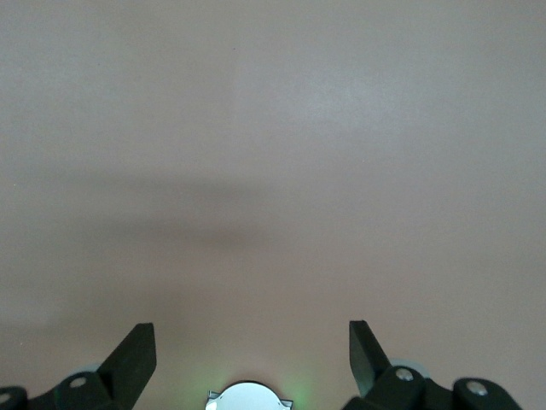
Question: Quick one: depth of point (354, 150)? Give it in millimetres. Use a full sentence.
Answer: From the viewpoint of this photo, point (354, 150) is 604 mm away.

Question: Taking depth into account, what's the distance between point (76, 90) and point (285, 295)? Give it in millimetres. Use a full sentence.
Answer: The actual distance between point (76, 90) and point (285, 295) is close to 549 mm.

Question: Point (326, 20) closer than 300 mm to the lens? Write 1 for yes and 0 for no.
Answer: 0

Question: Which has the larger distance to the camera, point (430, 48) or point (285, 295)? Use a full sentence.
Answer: Of point (430, 48) and point (285, 295), the one sitting further away is point (285, 295).

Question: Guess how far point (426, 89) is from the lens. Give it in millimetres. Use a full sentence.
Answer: The depth at point (426, 89) is 576 mm.

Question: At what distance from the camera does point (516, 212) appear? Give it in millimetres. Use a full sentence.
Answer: Point (516, 212) appears at a camera distance of 619 mm.

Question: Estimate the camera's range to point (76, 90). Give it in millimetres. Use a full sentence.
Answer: Seen from the camera, point (76, 90) lies at a depth of 589 mm.

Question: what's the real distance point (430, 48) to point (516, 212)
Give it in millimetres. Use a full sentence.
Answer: The distance from point (430, 48) to point (516, 212) is 345 mm.

